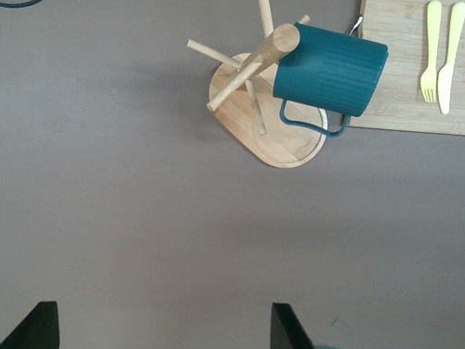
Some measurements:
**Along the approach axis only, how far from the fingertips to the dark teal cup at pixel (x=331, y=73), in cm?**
19.7 centimeters

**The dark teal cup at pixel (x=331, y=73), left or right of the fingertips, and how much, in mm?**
right 150 millimeters

